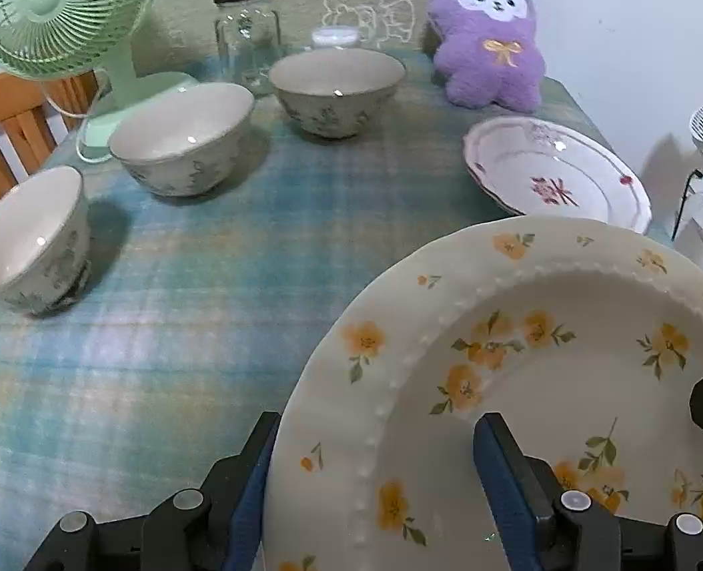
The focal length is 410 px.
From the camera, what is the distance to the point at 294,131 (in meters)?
0.39

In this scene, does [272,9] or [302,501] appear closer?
[302,501]

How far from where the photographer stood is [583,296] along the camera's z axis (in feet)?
0.42

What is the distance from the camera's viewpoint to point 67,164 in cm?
39.2

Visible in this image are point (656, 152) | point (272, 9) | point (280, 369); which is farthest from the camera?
point (656, 152)

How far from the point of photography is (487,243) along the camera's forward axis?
5.14 inches

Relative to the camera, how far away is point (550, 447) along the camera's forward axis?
115 millimetres

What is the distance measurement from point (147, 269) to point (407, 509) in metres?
0.26

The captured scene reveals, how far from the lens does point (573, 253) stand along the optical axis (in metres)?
0.13

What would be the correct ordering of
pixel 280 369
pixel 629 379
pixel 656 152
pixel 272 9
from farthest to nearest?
pixel 656 152 > pixel 272 9 > pixel 280 369 > pixel 629 379

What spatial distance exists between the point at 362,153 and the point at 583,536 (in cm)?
35.3

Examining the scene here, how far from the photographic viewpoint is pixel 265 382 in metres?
0.23

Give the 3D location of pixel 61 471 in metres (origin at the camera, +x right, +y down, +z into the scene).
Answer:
(-0.182, 0.109, 0.187)

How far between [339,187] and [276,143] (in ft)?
0.32

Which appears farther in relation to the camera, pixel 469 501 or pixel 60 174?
pixel 60 174

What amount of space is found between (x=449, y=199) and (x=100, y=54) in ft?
1.25

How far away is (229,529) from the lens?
2.62 inches

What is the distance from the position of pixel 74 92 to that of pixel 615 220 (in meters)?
0.74

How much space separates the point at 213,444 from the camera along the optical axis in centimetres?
20.3

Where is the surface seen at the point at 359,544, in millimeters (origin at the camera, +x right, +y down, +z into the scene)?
(1, 59, 81)

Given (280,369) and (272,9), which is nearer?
(280,369)

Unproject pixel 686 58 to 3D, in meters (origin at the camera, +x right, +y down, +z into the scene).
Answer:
(0.549, -0.401, 0.435)

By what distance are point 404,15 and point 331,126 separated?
0.946 feet
